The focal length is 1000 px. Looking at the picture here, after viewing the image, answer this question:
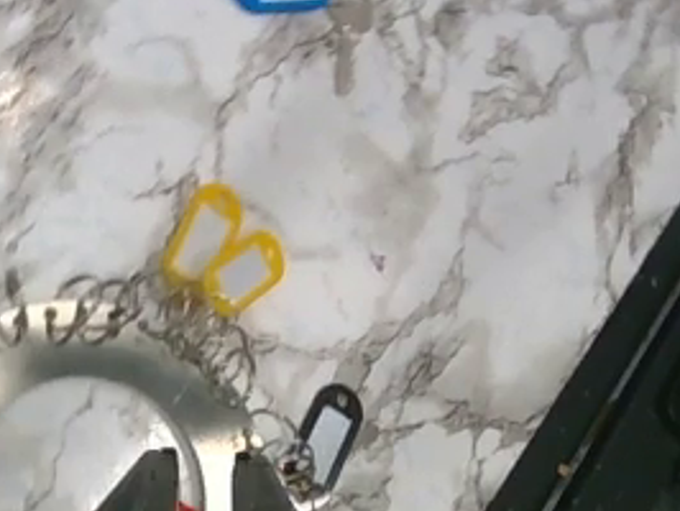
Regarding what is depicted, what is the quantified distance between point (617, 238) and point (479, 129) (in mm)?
96

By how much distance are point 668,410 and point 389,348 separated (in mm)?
164

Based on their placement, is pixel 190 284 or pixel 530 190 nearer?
pixel 190 284

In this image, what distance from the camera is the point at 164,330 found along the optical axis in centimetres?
36.1

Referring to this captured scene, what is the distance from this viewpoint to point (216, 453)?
35.9 cm

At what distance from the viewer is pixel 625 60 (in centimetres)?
55.1

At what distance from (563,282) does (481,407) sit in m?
0.083

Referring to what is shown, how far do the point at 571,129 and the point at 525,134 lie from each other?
3.3 cm

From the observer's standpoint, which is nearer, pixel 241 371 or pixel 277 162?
pixel 241 371

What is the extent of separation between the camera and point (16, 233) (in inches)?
13.36

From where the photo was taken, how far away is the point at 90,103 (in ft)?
1.206

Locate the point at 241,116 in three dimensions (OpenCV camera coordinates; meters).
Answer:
(-0.040, -0.055, 0.405)

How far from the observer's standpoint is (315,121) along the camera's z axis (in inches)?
16.74

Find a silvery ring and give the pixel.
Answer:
(93, 394)

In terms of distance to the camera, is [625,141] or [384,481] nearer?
[384,481]

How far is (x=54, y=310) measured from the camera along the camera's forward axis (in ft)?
1.112

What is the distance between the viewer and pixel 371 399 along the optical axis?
40.8 centimetres

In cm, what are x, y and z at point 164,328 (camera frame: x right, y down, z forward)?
(-6.4, 2.7, 36.2)
